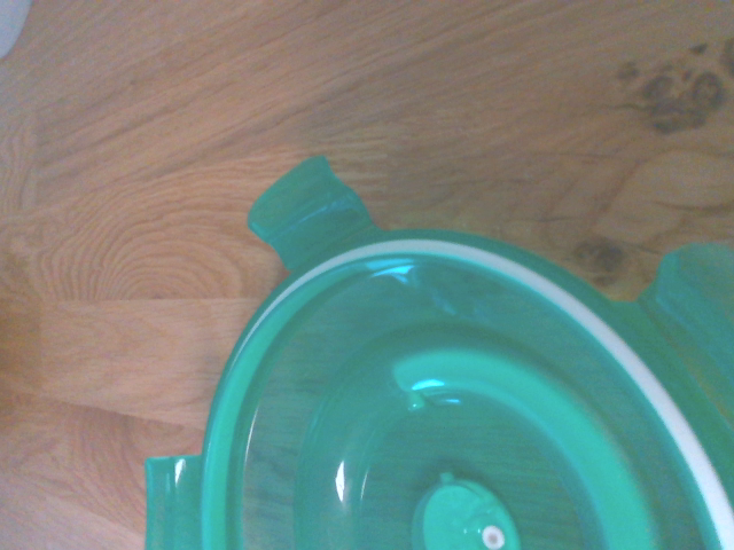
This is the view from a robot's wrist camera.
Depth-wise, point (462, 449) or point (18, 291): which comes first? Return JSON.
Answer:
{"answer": "point (462, 449)"}
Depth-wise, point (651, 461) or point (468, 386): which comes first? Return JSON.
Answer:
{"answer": "point (651, 461)"}
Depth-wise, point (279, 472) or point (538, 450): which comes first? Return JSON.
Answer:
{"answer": "point (538, 450)"}
